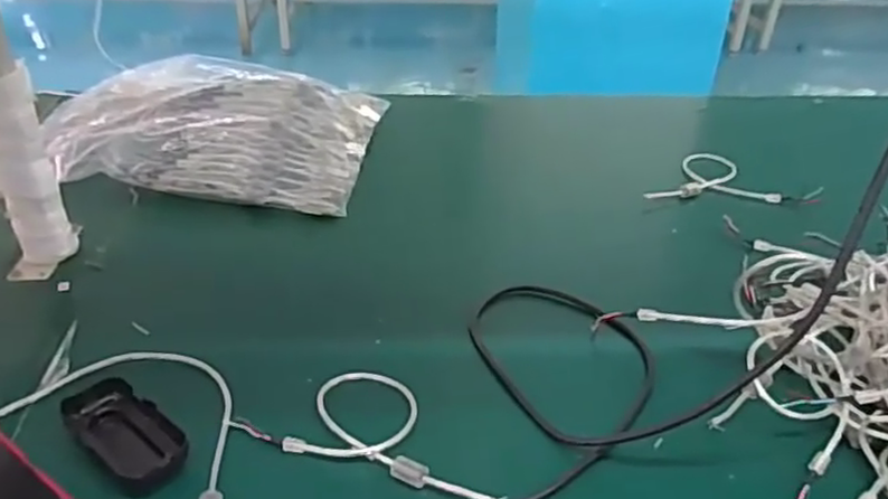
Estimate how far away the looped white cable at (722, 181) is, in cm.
94.6
